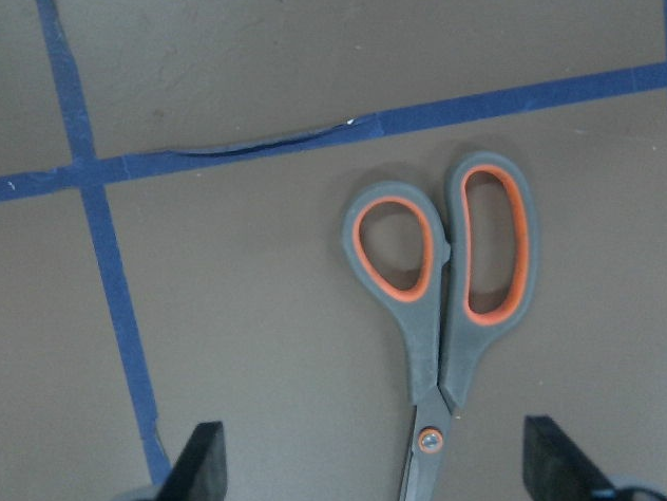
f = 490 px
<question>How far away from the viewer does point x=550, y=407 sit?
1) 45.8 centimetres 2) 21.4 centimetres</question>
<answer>2</answer>
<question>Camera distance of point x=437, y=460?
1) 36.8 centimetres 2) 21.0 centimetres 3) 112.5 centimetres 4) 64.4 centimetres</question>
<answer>2</answer>
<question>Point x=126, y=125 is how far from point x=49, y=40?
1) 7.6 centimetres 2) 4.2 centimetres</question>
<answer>2</answer>
